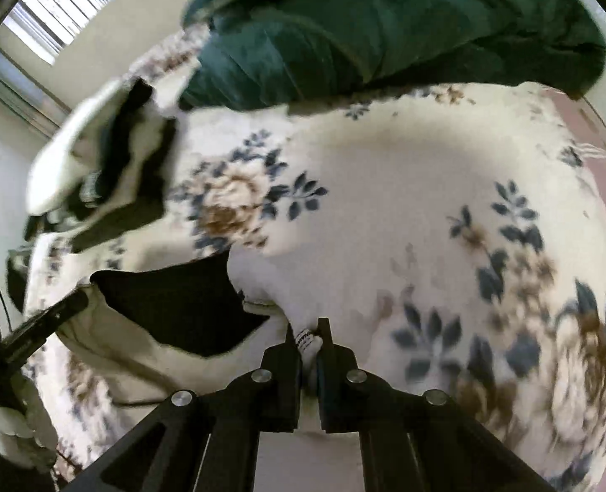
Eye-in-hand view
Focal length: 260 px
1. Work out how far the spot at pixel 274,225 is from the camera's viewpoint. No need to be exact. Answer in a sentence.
The depth of the spot at pixel 274,225 is 29 cm.
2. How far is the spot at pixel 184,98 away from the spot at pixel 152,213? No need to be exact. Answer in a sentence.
A straight line from the spot at pixel 184,98 to the spot at pixel 152,213 would be 26 cm long.
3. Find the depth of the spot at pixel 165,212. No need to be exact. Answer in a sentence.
The distance from the camera to the spot at pixel 165,212 is 36 cm.
